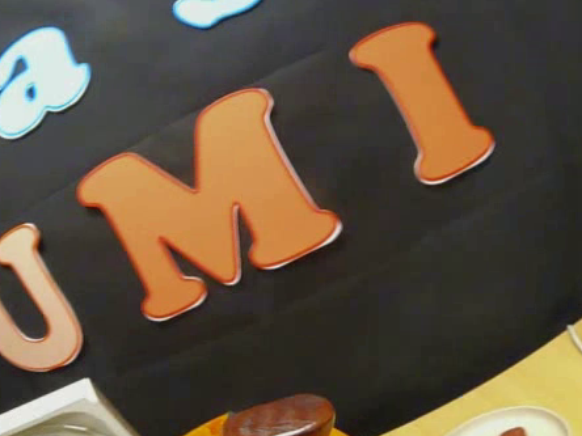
**Question:** what is distance of point (287, 231) to the camera
(in cm)
**Answer:** 67.0 cm

**Question:** Compute the depth of point (362, 228) in camera coordinates. (in cm)
**Answer:** 67.3 cm

**Question:** Estimate the camera's range to point (295, 324). (in cm)
**Answer:** 68.3 cm

**Question:** What is the distance between the camera and point (228, 300) in cm?
**Answer:** 67.8 cm

